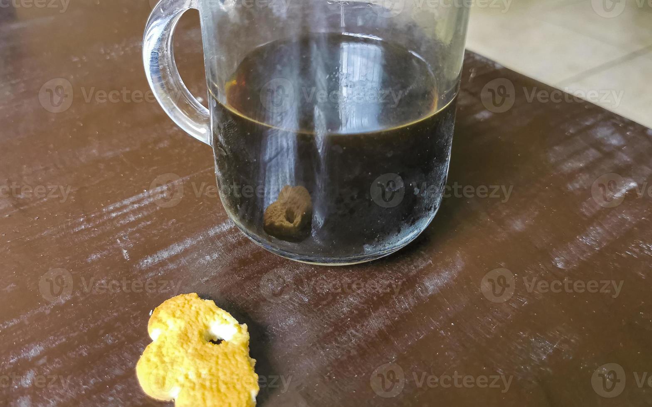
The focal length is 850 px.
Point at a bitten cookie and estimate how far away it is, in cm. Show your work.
Pixel: (197, 355)
Opposite edges: (150, 317), (254, 401)
Span in pixels = sqrt((254 - 150)^2 + (401 - 317)^2) = 134 px
True span: about 4.2 cm
Depth = focal length * true span / span in pixels = 850 * 4.2 / 134 = 26.6 cm
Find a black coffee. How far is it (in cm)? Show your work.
Pixel: (333, 145)
Opposite edges: (214, 129), (448, 159)
Span in pixels = sqrt((448 - 214)^2 + (159 - 129)^2) = 236 px
True span: about 8.0 cm
Depth = focal length * true span / span in pixels = 850 * 8.0 / 236 = 28.8 cm
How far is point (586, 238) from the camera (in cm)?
32.5
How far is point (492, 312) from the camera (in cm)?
29.4
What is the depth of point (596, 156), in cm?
37.0
